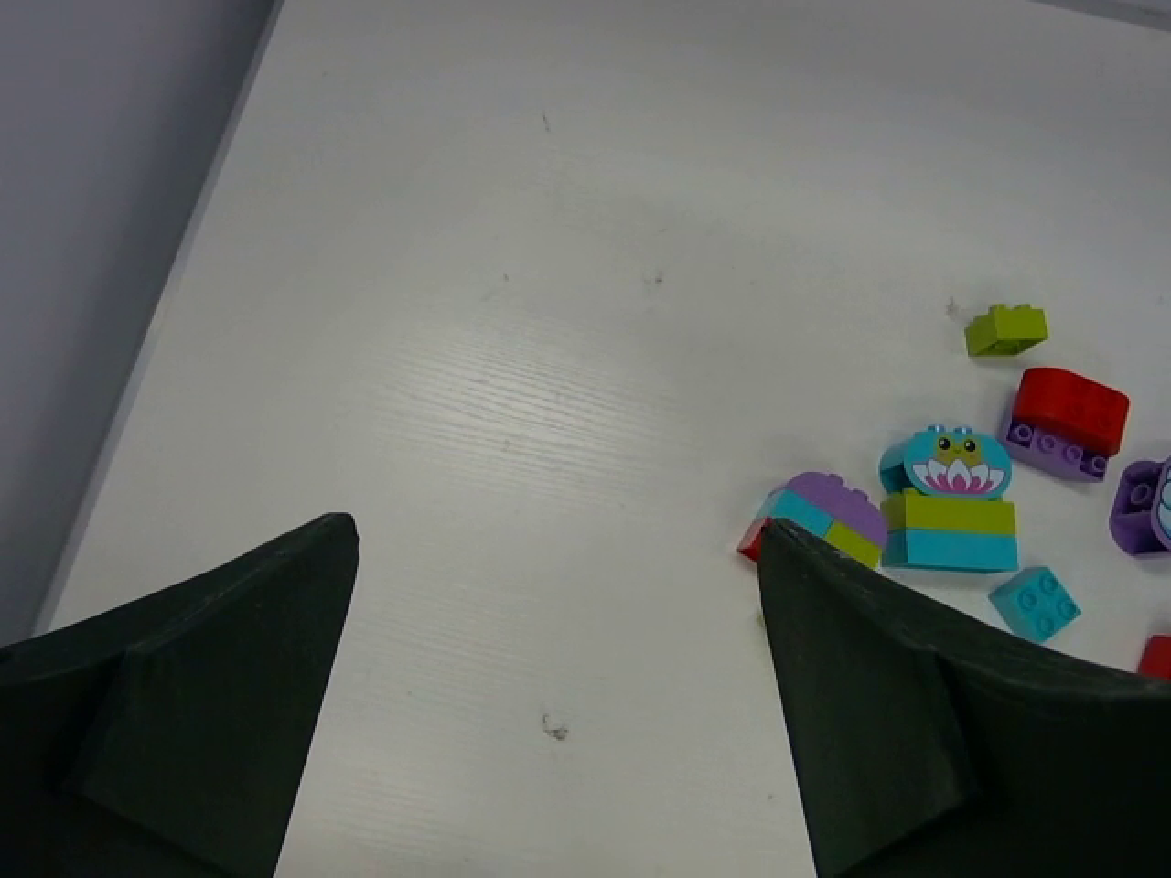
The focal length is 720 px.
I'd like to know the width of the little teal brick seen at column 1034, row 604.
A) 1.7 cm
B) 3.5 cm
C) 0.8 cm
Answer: B) 3.5 cm
